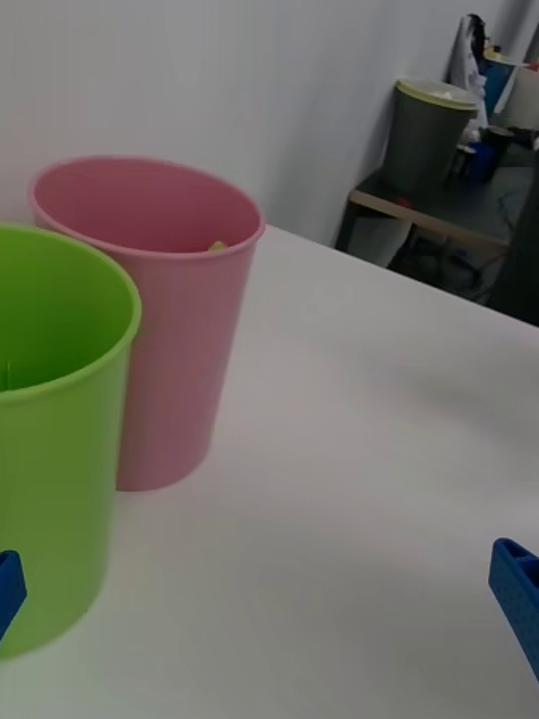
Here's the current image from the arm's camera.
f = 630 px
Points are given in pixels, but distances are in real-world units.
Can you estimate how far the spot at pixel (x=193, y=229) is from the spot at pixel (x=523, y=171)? approx. 180.7 cm
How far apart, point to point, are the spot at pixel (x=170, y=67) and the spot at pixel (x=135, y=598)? approx. 50.4 cm
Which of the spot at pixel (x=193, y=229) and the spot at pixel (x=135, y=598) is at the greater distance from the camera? the spot at pixel (x=193, y=229)
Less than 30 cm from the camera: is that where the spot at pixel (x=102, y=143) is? nope
